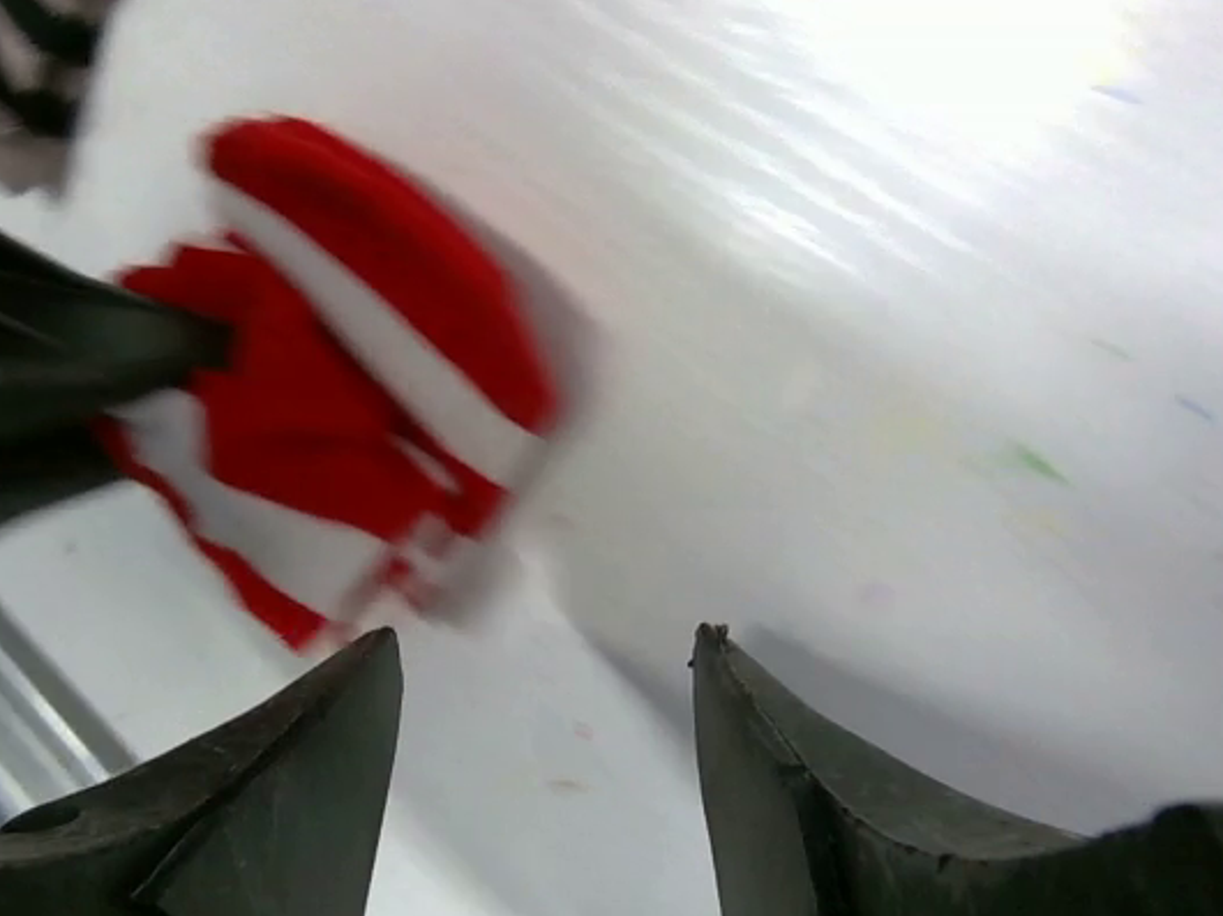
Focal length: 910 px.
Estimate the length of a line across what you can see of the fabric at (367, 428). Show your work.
Actual size ≈ 8.8 cm
Endpoints: (174, 252), (485, 537)
Apparent size = √((485 - 174)² + (537 - 252)²) = 422 px
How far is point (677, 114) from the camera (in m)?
0.141
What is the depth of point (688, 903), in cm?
17.9
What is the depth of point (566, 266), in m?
0.158
